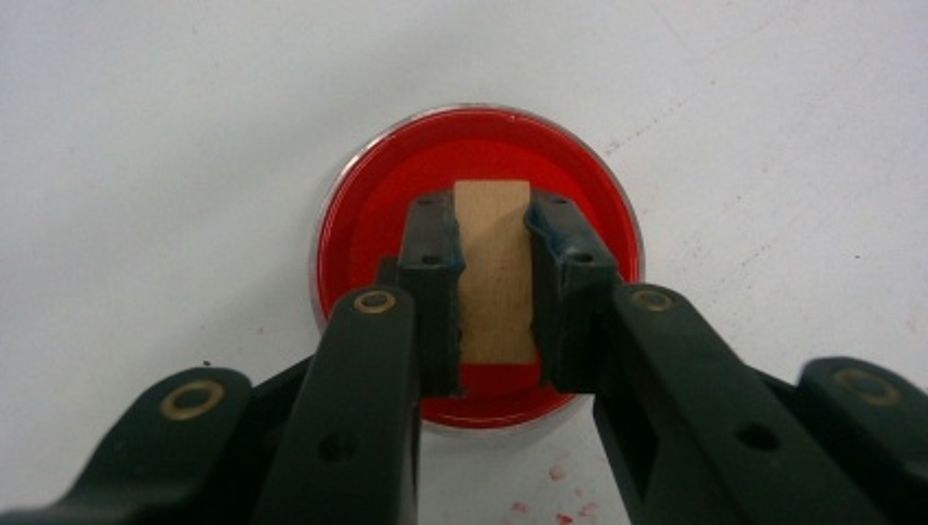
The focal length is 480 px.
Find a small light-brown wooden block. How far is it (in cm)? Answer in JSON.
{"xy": [491, 202], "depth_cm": 10.2}
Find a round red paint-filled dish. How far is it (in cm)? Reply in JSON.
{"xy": [465, 143], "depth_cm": 11.8}
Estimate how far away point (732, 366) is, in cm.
6.3
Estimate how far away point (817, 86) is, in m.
0.134
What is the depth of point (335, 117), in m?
0.130
